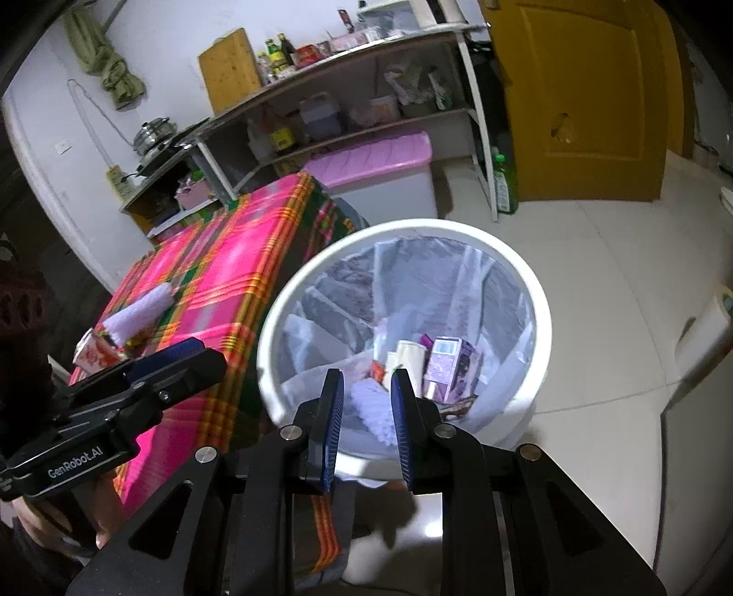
Input: the spot at (x=259, y=288) or the spot at (x=157, y=262) nearer to camera
Output: The spot at (x=259, y=288)
Input: how far away is the spot at (x=134, y=417) from the camera in this shot
Output: 74 mm
Input: What distance is the spot at (x=422, y=134) from the camera at?
Output: 929 mm
Input: Determine the distance from the spot at (x=239, y=264) to the spot at (x=422, y=134).
Output: 955 mm
